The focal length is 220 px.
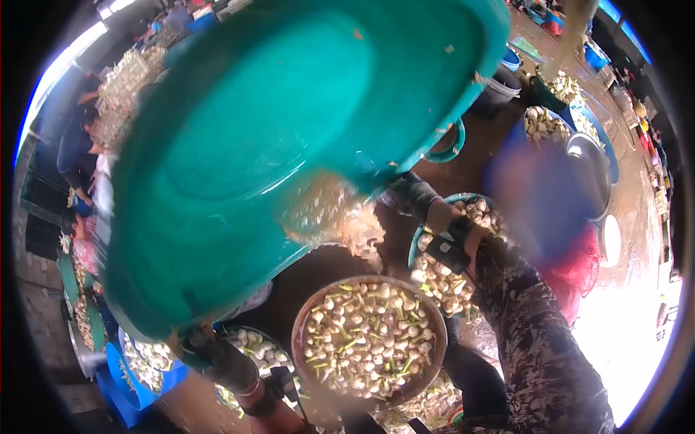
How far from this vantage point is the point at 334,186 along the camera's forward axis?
51.4 centimetres

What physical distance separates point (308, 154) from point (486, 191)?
3.185 feet

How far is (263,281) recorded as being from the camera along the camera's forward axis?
44.4cm

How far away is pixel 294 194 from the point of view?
1.619 ft

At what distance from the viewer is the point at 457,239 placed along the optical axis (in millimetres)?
320

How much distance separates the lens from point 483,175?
41.06 inches

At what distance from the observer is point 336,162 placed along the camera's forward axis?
1.595 feet

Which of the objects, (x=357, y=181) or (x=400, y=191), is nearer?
(x=400, y=191)

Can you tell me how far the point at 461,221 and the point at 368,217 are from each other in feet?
0.92

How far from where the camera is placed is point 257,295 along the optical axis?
0.83 m

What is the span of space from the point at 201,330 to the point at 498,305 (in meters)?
0.39

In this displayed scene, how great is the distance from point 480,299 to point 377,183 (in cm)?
34.0

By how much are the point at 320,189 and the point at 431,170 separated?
80.7 centimetres

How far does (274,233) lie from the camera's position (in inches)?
18.64

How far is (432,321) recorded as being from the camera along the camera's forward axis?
0.81m

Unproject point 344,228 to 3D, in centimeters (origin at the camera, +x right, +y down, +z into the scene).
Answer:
(-1.1, 1.8, 57.0)

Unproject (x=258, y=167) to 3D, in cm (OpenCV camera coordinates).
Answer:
(-17.3, -10.3, 39.1)

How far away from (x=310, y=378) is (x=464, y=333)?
2.518 ft

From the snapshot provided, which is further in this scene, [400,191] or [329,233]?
[329,233]

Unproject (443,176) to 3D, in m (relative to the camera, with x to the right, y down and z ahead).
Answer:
(0.510, -0.239, 1.111)
